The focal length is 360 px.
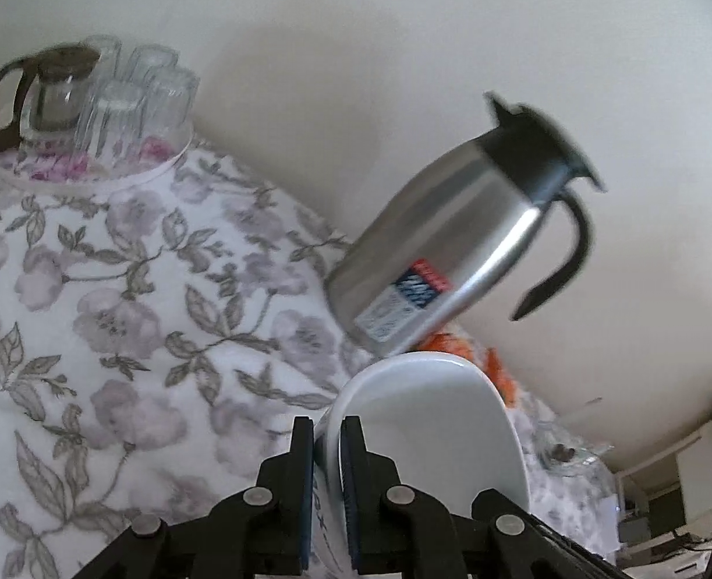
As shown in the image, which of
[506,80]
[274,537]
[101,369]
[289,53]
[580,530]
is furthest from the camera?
[580,530]

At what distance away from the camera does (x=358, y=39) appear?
341 millimetres

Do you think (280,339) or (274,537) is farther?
(280,339)

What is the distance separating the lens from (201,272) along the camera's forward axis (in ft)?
0.979

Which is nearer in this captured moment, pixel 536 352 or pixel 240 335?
pixel 240 335

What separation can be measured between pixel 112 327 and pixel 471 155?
0.306m

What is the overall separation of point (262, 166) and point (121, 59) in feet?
0.801

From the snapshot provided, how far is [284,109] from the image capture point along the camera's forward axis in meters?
0.403

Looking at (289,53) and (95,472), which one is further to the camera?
(289,53)

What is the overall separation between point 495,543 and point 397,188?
421 millimetres

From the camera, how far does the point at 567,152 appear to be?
0.228 meters

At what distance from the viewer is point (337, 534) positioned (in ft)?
0.296

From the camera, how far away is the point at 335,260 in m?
0.419

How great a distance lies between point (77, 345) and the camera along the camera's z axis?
19.4cm

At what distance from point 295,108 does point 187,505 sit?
0.427 m

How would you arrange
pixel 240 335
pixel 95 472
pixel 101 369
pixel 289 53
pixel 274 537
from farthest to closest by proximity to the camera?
1. pixel 289 53
2. pixel 240 335
3. pixel 101 369
4. pixel 95 472
5. pixel 274 537

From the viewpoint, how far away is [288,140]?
426mm

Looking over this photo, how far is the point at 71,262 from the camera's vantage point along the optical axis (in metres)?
0.225

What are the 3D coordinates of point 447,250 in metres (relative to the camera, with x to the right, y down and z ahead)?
(0.074, -0.033, 0.283)

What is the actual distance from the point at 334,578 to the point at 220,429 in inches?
5.55

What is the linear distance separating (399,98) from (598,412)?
2.099ft

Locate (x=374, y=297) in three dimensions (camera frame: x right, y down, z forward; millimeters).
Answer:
(16, 8, 325)

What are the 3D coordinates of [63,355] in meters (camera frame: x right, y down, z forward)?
(-0.201, 0.039, 0.183)
